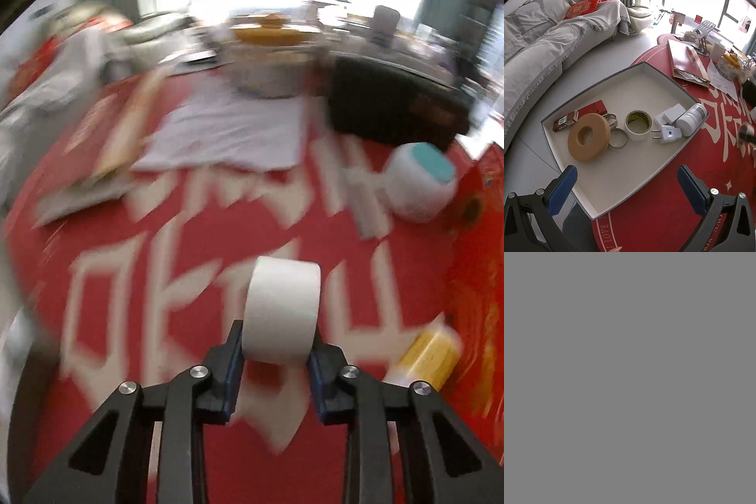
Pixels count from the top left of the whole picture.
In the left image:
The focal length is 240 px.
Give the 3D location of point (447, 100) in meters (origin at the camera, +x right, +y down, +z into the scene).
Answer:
(0.185, -0.155, 0.138)

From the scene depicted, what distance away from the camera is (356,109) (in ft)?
0.611

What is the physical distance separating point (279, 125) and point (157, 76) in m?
0.246

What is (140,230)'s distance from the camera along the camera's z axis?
18.8 cm

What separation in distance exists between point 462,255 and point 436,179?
6.7cm

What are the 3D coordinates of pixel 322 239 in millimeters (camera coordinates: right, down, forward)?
(54, -10, 178)

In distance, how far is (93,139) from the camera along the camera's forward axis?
22.4 centimetres

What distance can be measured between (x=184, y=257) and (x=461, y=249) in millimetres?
228

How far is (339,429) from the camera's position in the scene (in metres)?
0.118

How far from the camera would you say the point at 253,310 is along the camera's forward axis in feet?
0.293

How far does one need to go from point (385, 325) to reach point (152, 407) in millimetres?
156

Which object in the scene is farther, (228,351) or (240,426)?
(240,426)

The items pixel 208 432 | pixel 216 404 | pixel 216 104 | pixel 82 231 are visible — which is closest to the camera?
pixel 216 404

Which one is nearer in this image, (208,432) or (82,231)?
(208,432)

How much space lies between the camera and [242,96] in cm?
25.9

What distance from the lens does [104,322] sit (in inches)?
6.08

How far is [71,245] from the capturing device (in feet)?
0.608
